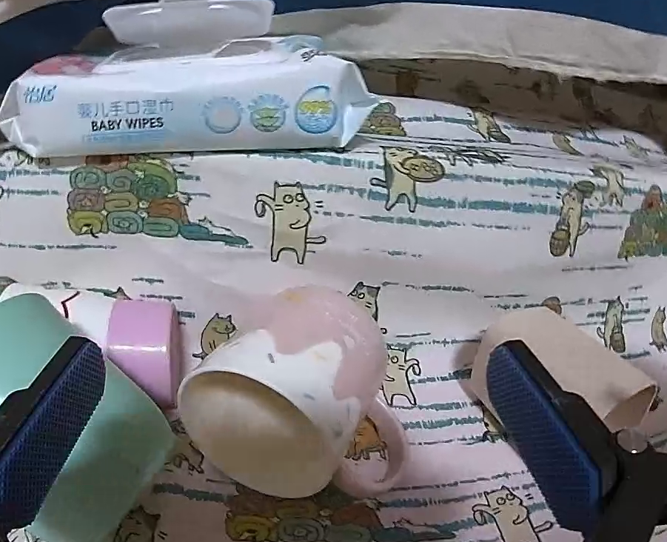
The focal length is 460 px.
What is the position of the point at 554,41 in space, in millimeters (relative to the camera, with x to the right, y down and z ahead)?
(171, -164, 280)

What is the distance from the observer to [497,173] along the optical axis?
0.274 meters

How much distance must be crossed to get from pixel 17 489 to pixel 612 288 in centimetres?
40.7

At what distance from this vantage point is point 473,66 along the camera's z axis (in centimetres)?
38.9

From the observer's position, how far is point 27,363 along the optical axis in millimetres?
143

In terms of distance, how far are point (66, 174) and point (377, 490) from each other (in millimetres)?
248

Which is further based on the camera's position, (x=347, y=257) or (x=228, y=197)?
(x=347, y=257)

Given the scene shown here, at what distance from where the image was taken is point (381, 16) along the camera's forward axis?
0.299 meters

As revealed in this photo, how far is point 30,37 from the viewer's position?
20.1 centimetres

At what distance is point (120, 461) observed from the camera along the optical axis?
5.73 inches

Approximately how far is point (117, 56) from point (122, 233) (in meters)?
0.111

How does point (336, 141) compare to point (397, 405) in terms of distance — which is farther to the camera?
point (397, 405)

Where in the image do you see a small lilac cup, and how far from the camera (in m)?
(143, 349), 0.228 m

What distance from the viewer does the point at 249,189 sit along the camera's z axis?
9.96 inches

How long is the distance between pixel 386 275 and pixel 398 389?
0.262ft

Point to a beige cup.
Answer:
[562, 371]

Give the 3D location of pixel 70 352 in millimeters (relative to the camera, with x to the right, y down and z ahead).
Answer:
(-64, 22, 98)

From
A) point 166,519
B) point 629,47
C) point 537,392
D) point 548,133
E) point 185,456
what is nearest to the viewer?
point 537,392

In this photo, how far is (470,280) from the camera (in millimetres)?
304
